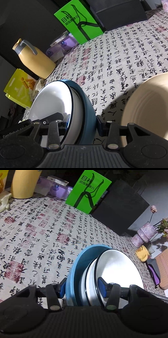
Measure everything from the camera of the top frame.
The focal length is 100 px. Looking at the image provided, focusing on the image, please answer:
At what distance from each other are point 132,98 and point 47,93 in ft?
0.528

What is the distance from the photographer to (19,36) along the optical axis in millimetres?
2475

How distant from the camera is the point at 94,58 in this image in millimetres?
434

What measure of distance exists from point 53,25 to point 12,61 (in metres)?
1.563

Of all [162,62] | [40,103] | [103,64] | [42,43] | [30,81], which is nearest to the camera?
[40,103]

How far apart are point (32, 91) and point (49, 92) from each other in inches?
19.94

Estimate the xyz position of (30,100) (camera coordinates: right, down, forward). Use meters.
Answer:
(-0.335, 0.098, 0.564)

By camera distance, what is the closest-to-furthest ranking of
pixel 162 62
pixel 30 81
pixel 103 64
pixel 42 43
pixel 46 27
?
pixel 162 62 → pixel 103 64 → pixel 30 81 → pixel 46 27 → pixel 42 43

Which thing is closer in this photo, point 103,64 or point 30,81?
point 103,64

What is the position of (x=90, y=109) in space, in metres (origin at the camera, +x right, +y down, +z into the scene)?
(0.008, 0.029, 0.115)

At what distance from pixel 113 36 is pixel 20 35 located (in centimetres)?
320.7

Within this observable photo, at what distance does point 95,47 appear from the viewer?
493 mm

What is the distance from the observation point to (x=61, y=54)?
27.02 inches

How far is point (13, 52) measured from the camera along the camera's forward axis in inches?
96.77

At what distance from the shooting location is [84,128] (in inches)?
3.87

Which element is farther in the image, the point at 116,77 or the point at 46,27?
the point at 46,27

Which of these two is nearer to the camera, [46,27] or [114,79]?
[114,79]

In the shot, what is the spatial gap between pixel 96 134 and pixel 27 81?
1.889 feet

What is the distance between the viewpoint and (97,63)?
398 millimetres

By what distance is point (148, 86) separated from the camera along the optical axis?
0.181m

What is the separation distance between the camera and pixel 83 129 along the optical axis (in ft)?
0.323

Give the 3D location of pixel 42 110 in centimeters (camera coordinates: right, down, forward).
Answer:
(-7.5, 4.7, 16.6)

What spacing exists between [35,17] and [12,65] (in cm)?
153.4
